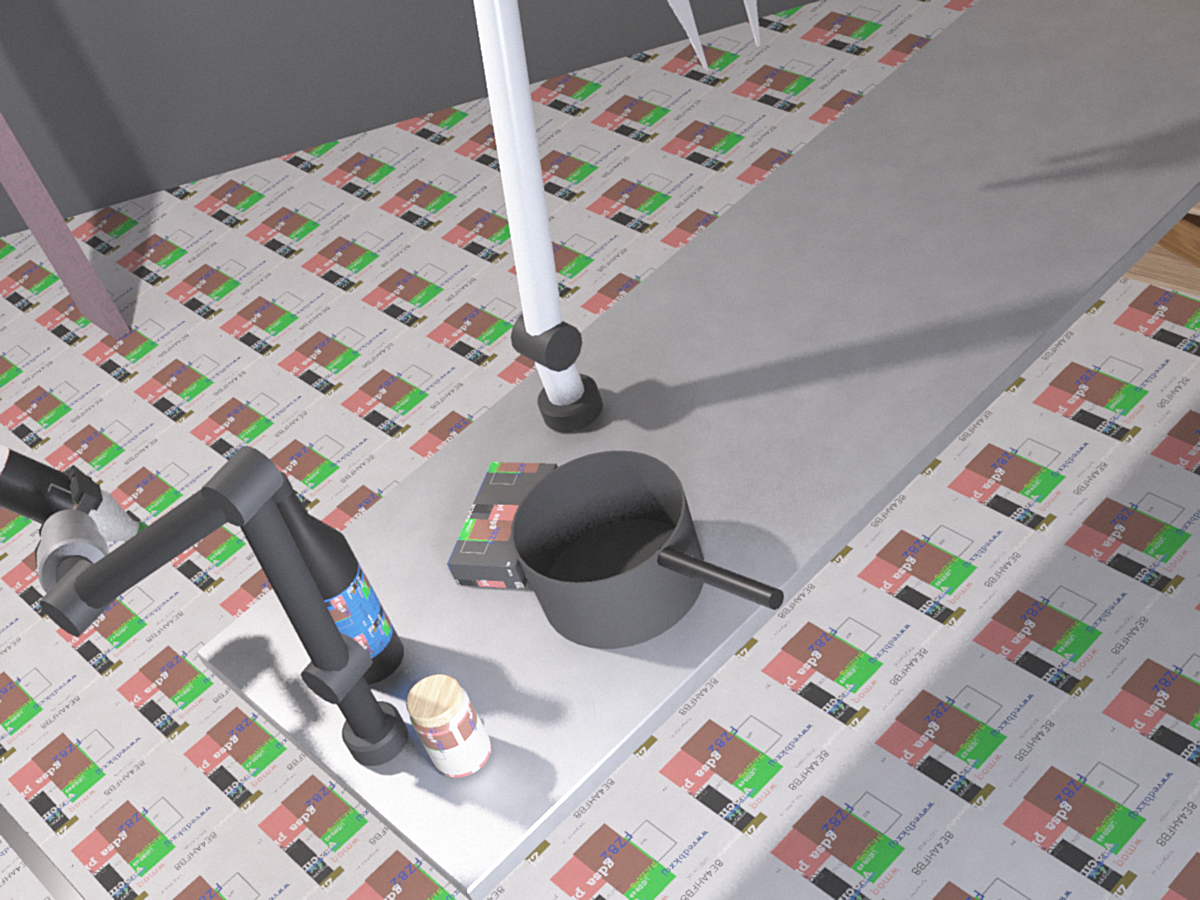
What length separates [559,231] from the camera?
12.230ft

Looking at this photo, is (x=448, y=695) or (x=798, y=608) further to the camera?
(x=798, y=608)

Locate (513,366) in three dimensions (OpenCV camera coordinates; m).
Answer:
(-0.173, -0.167, 3.444)

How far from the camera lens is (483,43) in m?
1.894

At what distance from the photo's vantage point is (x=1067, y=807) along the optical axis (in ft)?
7.975

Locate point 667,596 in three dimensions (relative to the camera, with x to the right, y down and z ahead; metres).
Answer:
(0.074, 0.160, 1.888)

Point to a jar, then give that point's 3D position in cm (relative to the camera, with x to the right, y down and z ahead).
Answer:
[448, 726], at (-15.7, 28.6, 178.7)

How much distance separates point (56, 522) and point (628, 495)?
0.639 metres

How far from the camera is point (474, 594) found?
2035 mm

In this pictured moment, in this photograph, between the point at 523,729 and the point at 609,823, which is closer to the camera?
the point at 523,729

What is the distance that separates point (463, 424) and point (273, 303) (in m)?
0.704

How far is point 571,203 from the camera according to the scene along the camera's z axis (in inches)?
149.21

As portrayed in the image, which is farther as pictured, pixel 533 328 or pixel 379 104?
pixel 379 104

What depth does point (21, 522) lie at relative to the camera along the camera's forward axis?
3.505 meters

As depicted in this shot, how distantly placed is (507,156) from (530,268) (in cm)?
14.6

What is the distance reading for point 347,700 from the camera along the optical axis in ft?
5.998

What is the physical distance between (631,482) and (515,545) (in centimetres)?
17.2

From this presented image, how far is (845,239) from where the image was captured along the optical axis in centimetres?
232.0
